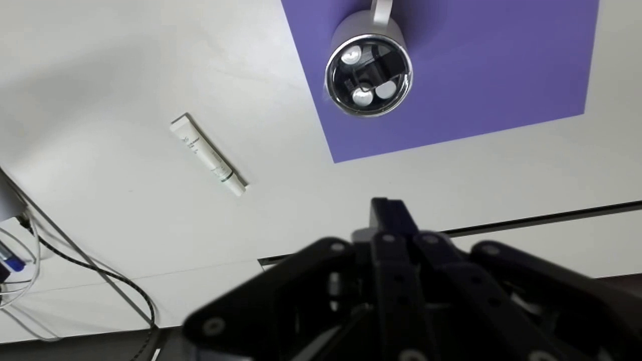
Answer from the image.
| camera range to the spot at column 86, row 201 | 0.630m |
| the spot at column 231, row 196 to the lid at column 369, row 75 straight line | 0.330m |
| the spot at column 482, row 16 depth value | 0.407m |
| the lid at column 369, row 75 distance from viewpoint | 0.362m |
| depth reading for the spot at column 241, row 102 | 0.493m |
| the spot at column 545, row 346 / the spot at column 86, row 201 distance | 0.715m |
| Euclidean the spot at column 482, row 16–the spot at column 344, row 253 | 0.395m |
| the spot at column 220, row 217 depth | 0.630m |
